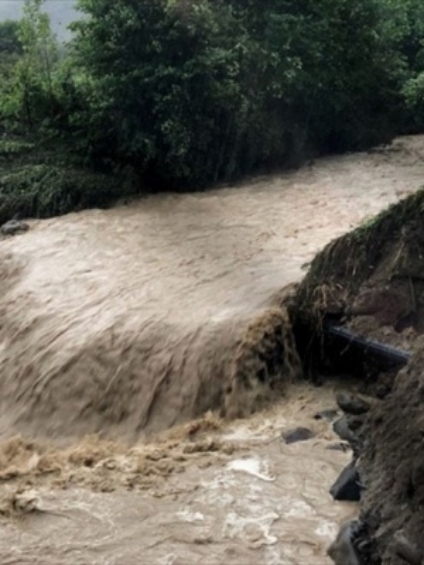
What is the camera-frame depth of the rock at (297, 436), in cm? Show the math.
Edge pixels: (281, 438), (312, 431)
True size parallel to the image plane ~ 25.8 cm
Size in the image = sqrt((312 - 281)**2 + (438 - 431)**2) = 32 px
Focal length ~ 900 px
Distance from the camera = focal length * true size / size in the image = 900 * 25.8 / 32 = 725.6 cm
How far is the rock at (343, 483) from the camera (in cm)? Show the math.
Edge pixels: (352, 461), (352, 501)
True size parallel to the image plane ~ 27.0 cm
Size in the image = 501 - 461 = 40 px
Distance from the camera = focal length * true size / size in the image = 900 * 27.0 / 40 = 607.5 cm
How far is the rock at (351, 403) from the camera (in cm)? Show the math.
Edge pixels: (335, 399), (371, 406)
True size parallel to the image plane ~ 30.7 cm
Size in the image = sqrt((371 - 335)**2 + (406 - 399)**2) = 37 px
Distance from the camera = focal length * true size / size in the image = 900 * 30.7 / 37 = 746.8 cm
